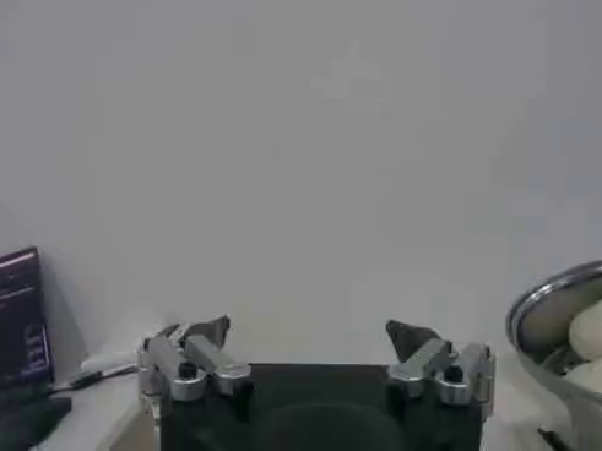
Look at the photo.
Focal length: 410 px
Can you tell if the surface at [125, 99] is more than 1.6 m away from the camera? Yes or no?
No.

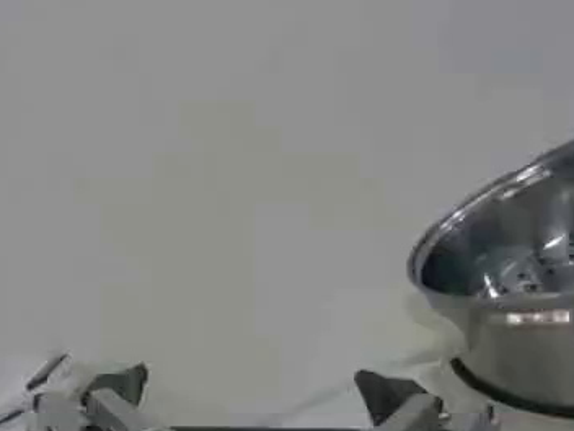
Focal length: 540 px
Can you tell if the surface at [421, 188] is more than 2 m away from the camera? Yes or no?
No.

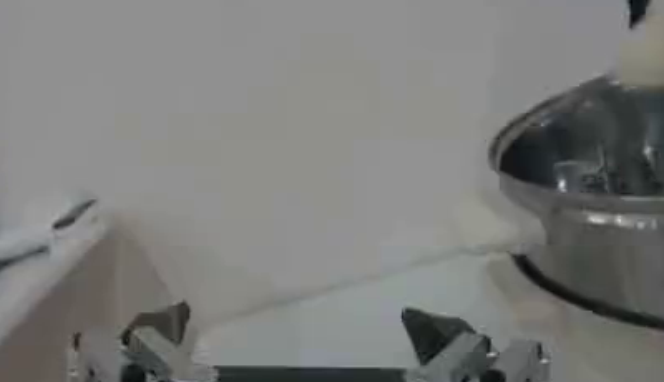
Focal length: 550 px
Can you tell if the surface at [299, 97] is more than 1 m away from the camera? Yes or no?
No.

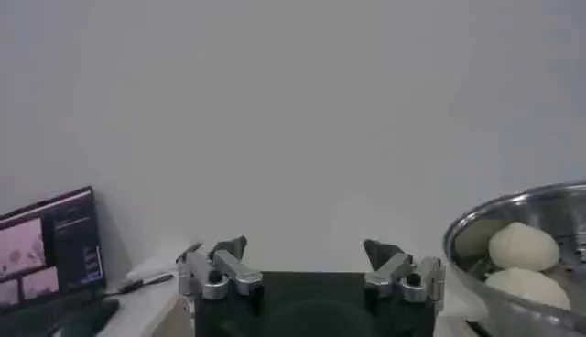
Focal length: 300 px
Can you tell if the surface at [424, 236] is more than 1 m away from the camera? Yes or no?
No.

